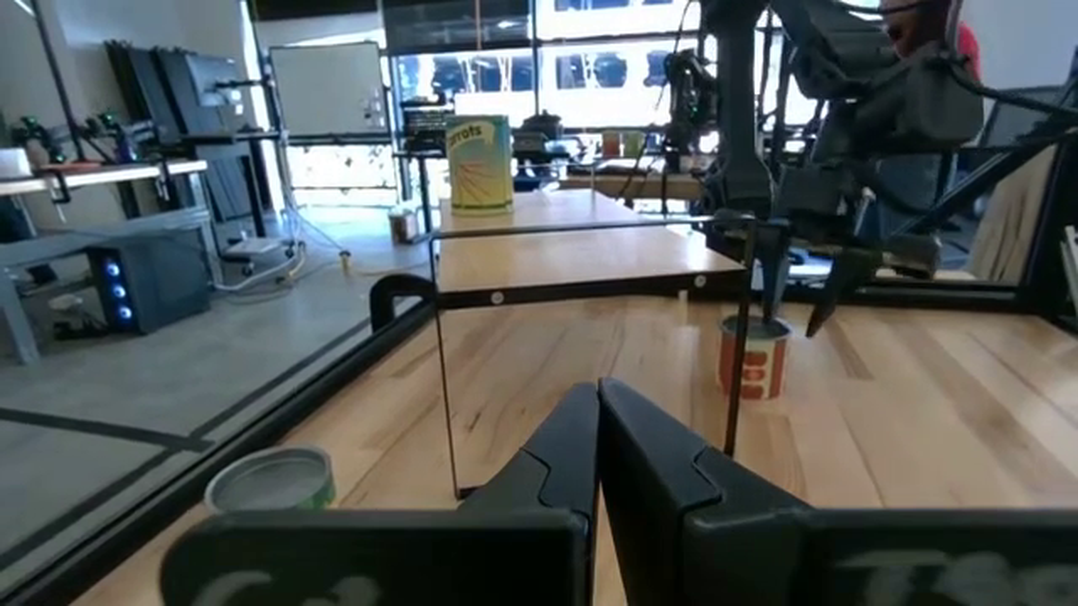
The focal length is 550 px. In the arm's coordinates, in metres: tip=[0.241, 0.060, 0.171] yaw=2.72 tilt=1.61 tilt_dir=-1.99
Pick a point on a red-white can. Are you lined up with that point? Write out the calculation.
Red-white can: at (768, 334)
Spot straight below the gripper: below the picture
Gap right in the picture ≈ 0.182 m
Gap up in the picture ≈ 0.348 m
Picture right, in the arm's axes = (cos(yaw), sin(yaw)) = (cos(2.72), sin(2.72)) = (-0.912, 0.409)
Picture up, in the arm's axes = (-sin(yaw), cos(yaw)) = (-0.409, -0.912)
Move = gap right × picture right + gap up × picture up = 0.182 × (-0.912, 0.409) + 0.348 × (-0.409, -0.912) = (-0.308, -0.243) m
New position = tip + move = (0.241, 0.060) + (-0.308, -0.243) = (-0.067, -0.183) m
Distance to move = √((-0.308)² + (-0.243)²) = 0.392 m
Lined up (within 0.02 m)? 0.392 ≥ 0.02, so no
